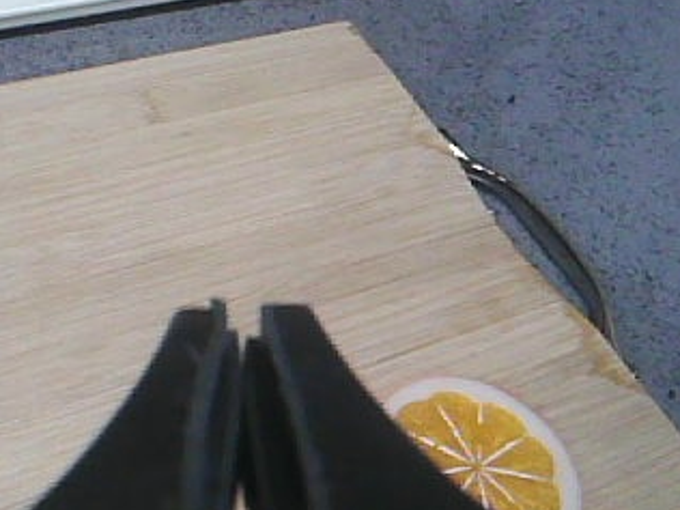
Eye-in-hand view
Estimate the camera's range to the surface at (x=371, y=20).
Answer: 449 millimeters
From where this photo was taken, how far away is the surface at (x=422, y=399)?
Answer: 309 millimeters
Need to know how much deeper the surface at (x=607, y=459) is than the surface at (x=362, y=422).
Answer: 216 millimeters
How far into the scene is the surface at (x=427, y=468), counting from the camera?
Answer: 89 millimeters
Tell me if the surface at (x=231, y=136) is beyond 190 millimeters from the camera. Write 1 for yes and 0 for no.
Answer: 1
